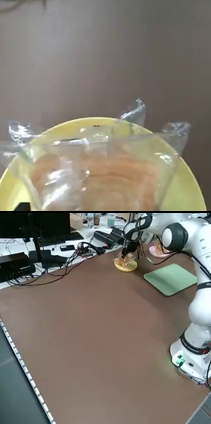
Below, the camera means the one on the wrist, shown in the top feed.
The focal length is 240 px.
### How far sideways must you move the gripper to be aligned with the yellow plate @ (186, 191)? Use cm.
8.2 centimeters to the right

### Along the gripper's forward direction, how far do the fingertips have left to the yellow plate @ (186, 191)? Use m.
Approximately 0.061 meters

